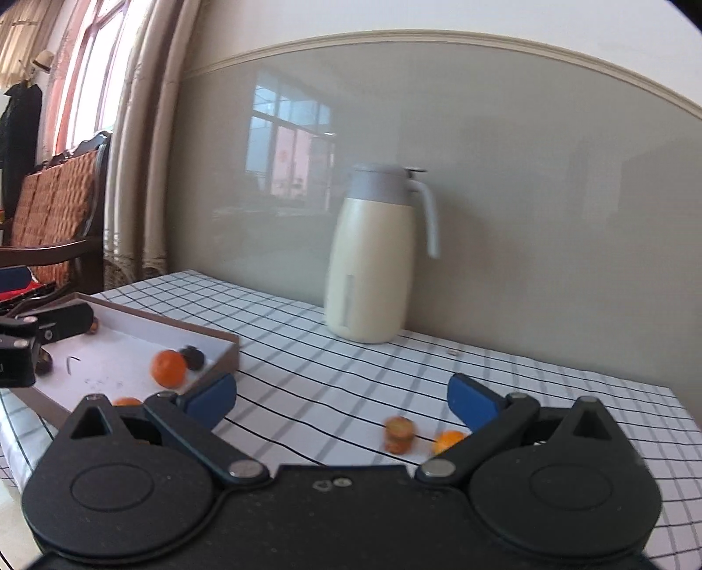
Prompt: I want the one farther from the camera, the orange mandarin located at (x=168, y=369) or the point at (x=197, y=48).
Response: the point at (x=197, y=48)

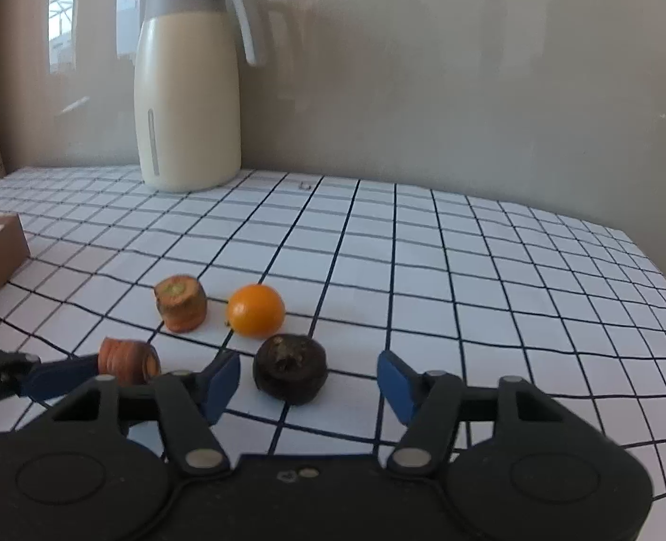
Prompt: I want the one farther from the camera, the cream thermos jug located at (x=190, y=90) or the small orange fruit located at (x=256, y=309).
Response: the cream thermos jug

